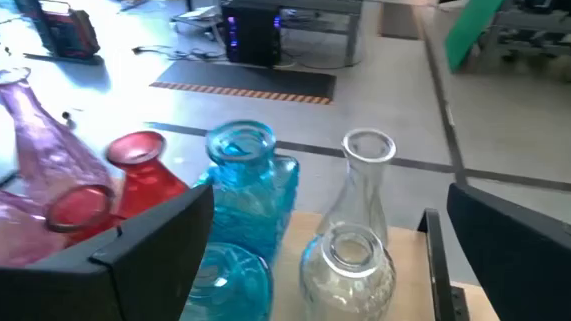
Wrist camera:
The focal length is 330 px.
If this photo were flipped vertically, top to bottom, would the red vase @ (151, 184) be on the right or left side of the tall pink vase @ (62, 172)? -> right
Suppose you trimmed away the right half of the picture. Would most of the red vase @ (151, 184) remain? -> yes
